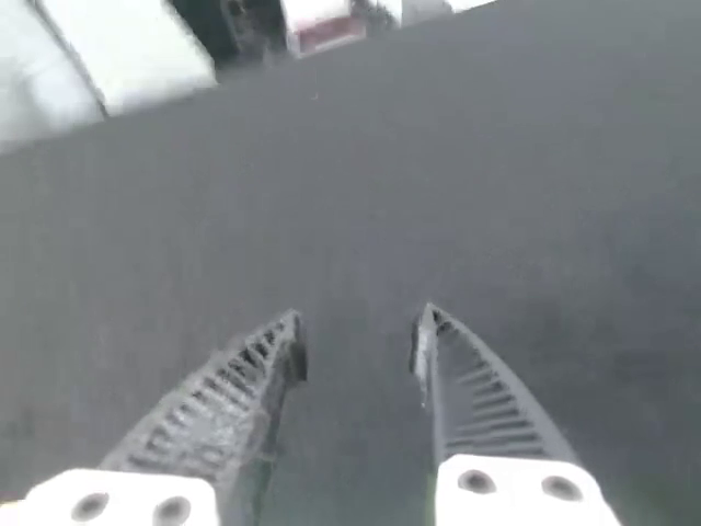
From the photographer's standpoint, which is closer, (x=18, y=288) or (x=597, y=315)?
(x=597, y=315)

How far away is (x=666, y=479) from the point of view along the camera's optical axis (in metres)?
0.18

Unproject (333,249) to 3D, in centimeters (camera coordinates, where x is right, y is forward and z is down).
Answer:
(-0.5, 25.9, -0.4)

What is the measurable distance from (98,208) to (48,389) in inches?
4.50

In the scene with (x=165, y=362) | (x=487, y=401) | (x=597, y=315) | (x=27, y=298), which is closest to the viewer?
(x=487, y=401)

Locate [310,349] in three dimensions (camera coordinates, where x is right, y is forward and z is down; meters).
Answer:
(-0.015, 0.229, 0.043)

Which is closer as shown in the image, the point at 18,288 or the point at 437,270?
the point at 437,270

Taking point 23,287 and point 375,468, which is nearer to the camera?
point 375,468

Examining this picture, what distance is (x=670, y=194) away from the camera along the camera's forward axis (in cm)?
24.2

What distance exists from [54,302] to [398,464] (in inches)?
7.96

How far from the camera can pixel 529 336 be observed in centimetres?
21.4

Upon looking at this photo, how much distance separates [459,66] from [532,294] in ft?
0.56

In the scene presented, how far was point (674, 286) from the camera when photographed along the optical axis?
0.707 ft

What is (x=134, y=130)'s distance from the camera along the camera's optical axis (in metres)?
0.34

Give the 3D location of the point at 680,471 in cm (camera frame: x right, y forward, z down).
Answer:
(12.0, 17.6, 7.7)

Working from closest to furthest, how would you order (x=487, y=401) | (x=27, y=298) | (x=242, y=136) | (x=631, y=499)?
(x=487, y=401)
(x=631, y=499)
(x=27, y=298)
(x=242, y=136)

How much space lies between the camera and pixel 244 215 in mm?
283

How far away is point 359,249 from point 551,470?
18.3 centimetres

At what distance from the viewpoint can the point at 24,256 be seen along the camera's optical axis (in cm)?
29.5

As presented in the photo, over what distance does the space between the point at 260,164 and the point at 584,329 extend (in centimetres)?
19.8

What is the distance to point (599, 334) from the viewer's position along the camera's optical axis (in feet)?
0.69

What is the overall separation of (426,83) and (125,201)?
20.2 cm

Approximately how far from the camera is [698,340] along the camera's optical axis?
7.90 inches
